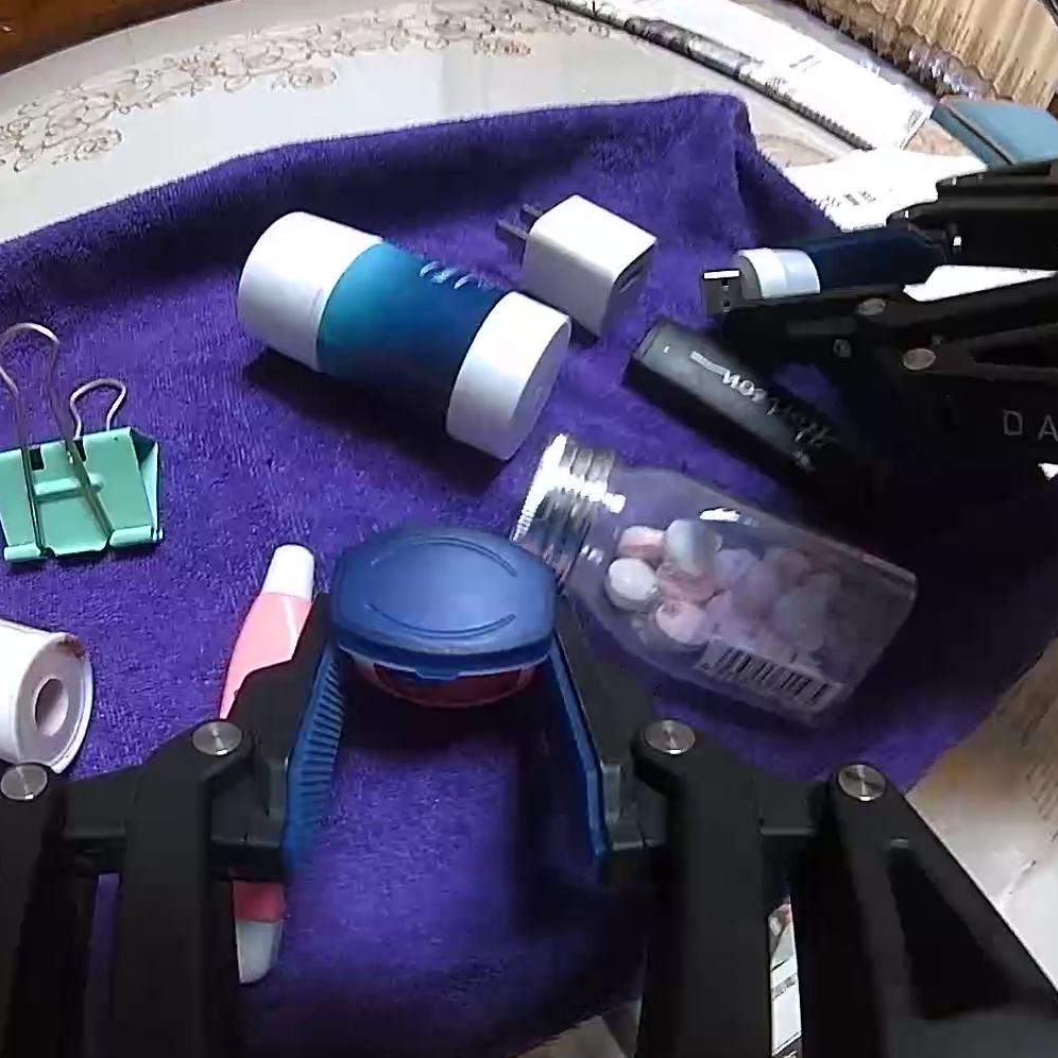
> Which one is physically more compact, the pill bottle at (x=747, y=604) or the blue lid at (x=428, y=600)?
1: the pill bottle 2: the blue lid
2
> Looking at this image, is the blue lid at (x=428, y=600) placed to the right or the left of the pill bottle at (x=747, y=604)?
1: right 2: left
2
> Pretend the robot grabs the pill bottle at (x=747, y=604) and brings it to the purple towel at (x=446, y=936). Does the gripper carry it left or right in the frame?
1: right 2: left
2
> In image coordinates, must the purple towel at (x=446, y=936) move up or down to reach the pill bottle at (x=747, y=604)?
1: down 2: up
2
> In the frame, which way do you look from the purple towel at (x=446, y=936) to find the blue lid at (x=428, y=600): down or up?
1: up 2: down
1
